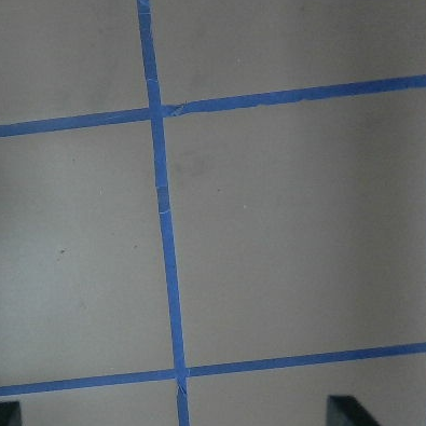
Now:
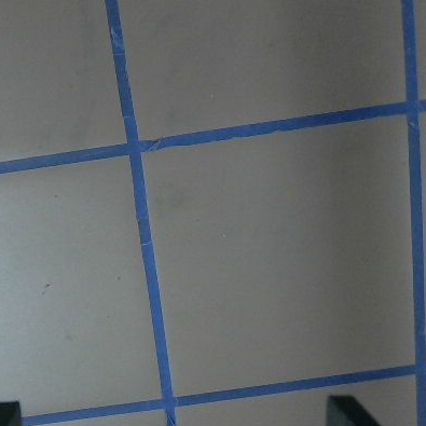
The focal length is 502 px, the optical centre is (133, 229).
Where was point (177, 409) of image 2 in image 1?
[188, 379]
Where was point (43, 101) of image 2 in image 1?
[64, 61]
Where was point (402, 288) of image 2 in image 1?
[422, 265]
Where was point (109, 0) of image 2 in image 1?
out of view
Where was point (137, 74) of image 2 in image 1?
[162, 35]
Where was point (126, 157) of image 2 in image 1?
[148, 122]
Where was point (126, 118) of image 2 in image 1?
[149, 81]
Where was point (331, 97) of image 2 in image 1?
[362, 66]
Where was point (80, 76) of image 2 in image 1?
[103, 35]
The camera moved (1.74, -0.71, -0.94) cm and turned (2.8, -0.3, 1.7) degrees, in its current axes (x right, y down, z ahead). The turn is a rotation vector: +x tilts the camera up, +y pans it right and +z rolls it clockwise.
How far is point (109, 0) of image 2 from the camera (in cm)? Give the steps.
In image 1: out of view, so can't triangulate
Depth by eye ≈ 40.6 cm
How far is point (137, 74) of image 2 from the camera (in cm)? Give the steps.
In image 1: (162, 35)
Lens distortion: small
Without the rotation = (162, 35) rotated by (-2.8, 0.3, -1.7) degrees = (159, 62)
Shift in x = 159 − 137 = 22 px
Pixels from centre = 159 − 133 = 26 px
Depth = (focal length × move right − pixels from centre × move ahead) ÷ shift = (502 × 1.74 − 26 × (-0.94)) ÷ 22 = (873.48 − (-24.44)) ÷ 22 = 897.92 ÷ 22 = 40.8 cm
